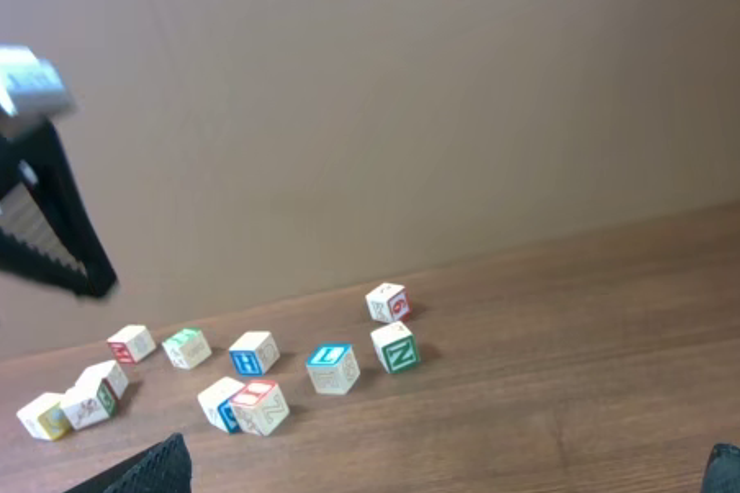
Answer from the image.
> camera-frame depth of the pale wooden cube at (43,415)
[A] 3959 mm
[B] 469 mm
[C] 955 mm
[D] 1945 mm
[B] 469 mm
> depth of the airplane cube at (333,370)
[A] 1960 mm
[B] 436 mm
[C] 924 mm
[B] 436 mm
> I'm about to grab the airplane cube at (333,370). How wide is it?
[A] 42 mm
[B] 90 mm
[A] 42 mm
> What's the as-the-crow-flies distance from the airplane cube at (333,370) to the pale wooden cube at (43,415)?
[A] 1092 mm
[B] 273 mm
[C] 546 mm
[B] 273 mm
